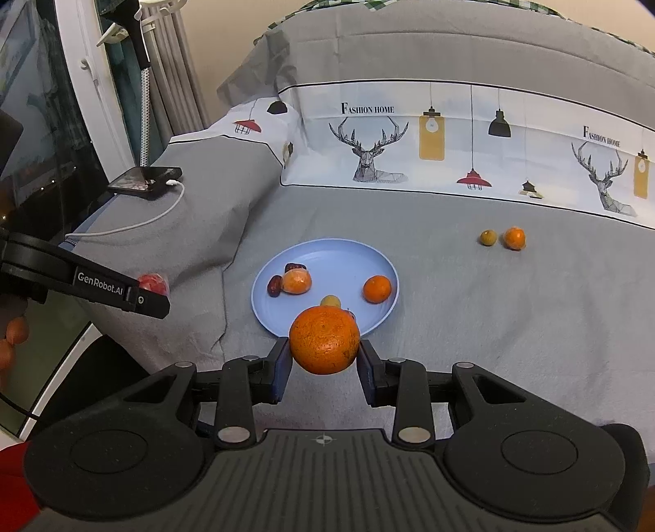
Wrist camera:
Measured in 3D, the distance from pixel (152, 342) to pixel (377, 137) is 25.2 in.
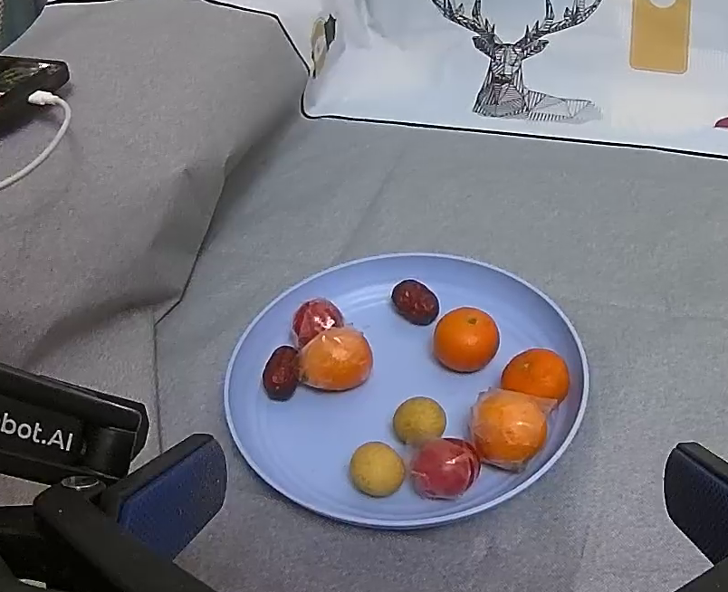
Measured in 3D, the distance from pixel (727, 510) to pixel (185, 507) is 3.7 in.
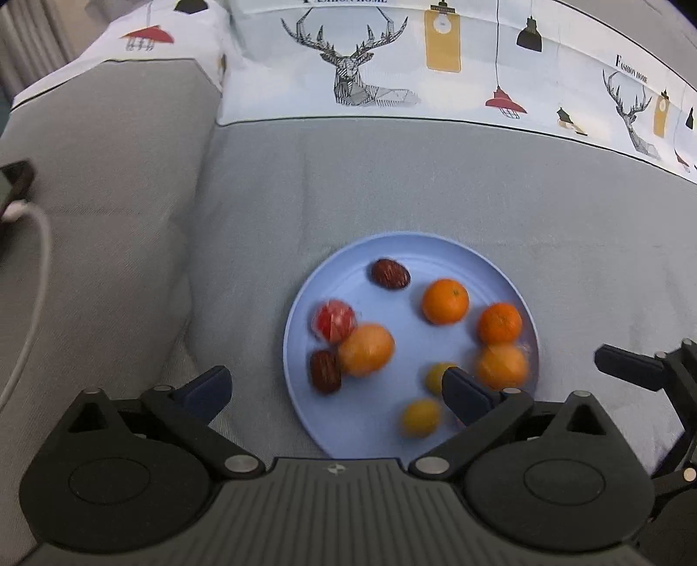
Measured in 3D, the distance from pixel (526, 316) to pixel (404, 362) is 4.3 in.
